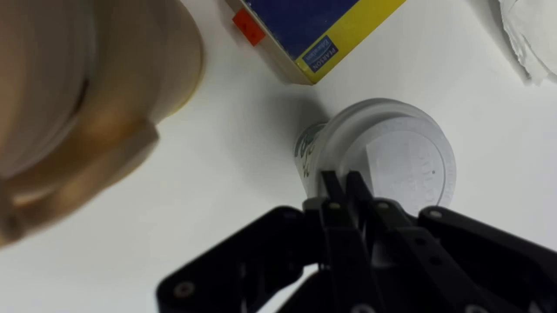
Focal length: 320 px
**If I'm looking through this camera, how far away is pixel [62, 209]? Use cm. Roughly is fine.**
7 cm.

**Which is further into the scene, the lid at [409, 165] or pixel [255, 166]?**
Pixel [255, 166].

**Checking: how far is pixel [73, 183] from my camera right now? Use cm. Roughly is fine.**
7 cm.

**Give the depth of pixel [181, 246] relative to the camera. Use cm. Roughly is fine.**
31 cm.

